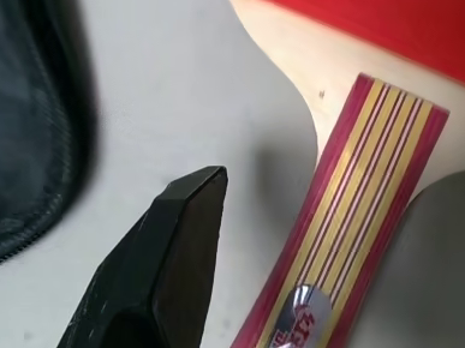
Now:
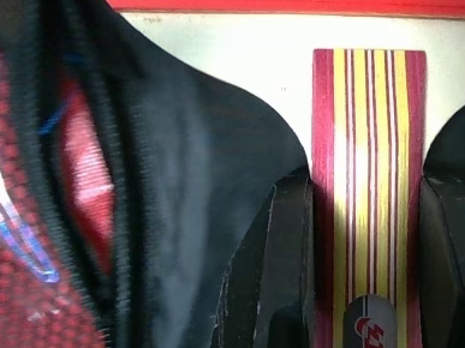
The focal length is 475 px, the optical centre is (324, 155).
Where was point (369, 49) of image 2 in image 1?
moved
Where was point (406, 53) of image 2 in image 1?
moved
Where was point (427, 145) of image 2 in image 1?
moved
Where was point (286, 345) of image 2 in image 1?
on the gripper
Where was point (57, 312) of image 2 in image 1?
out of view
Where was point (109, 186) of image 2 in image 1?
out of view
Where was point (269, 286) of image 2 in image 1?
on the gripper
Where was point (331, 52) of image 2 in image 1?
moved
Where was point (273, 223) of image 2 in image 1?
on the gripper
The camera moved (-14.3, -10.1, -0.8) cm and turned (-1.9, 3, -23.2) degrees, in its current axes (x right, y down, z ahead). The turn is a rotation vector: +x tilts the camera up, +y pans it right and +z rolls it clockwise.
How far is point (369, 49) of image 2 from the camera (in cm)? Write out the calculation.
In image 1: it moved, so can't triangulate
Depth ≈ 11.6 cm
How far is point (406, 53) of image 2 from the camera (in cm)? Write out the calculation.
In image 1: it moved, so can't triangulate
Depth ≈ 11.8 cm
